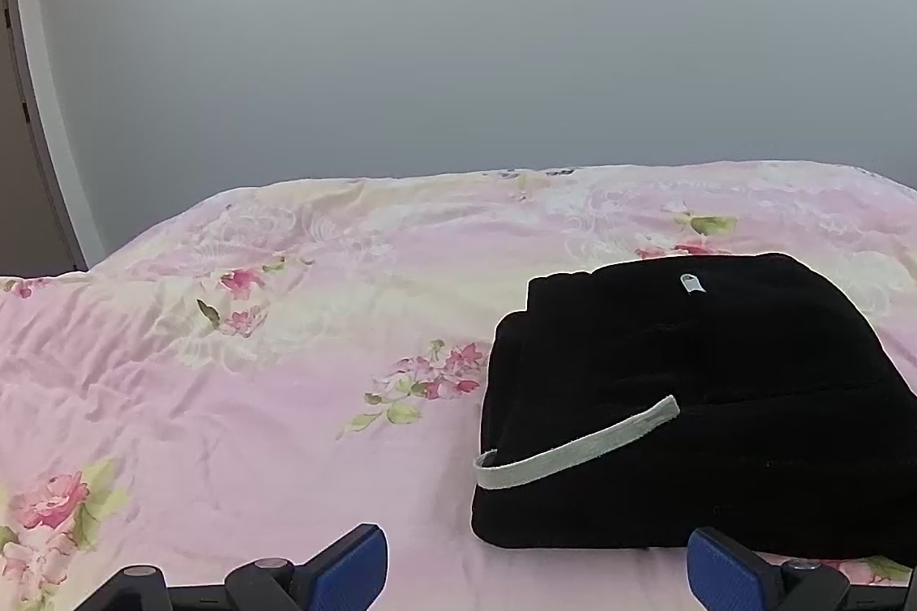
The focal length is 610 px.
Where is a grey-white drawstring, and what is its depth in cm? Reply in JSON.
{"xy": [574, 454], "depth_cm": 35.4}
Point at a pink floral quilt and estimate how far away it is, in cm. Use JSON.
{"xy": [152, 409], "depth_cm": 52.0}
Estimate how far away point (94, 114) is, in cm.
200.6
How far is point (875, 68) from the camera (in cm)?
162.0
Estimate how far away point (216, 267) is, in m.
0.778
